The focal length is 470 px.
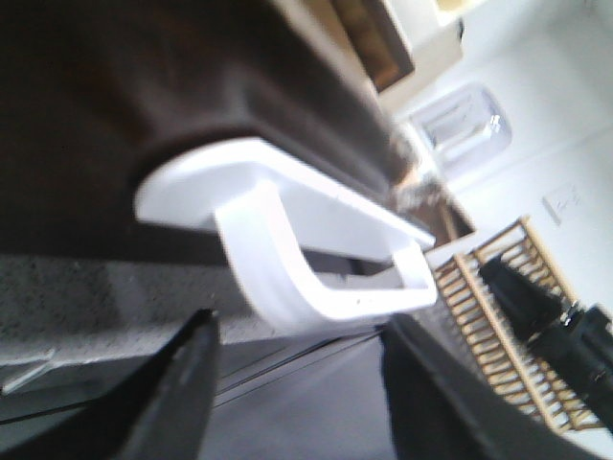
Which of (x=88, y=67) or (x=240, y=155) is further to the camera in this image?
(x=240, y=155)

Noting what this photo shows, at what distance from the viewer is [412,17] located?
308mm

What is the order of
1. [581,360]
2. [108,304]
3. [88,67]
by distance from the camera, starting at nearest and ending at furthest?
[88,67] < [108,304] < [581,360]

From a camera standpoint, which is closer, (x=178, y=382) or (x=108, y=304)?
(x=178, y=382)

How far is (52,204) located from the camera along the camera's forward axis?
86mm

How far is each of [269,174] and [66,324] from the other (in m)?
0.19

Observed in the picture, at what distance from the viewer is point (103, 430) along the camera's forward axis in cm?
6.6

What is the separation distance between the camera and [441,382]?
0.08 meters

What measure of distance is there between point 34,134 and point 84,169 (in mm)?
12

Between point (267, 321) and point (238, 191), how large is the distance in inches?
1.14

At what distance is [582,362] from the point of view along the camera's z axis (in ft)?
1.27

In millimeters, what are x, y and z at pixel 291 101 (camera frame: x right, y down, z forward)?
(-3, -20, 85)

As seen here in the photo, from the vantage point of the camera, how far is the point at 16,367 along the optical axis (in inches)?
7.93

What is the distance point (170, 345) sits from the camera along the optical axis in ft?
0.30

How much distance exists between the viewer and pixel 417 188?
7.61 inches

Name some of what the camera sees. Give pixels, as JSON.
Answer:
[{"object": "wooden rack", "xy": [498, 317]}]

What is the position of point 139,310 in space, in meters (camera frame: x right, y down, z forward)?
(-0.099, 0.058, 0.280)

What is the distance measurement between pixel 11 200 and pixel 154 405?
0.04 meters
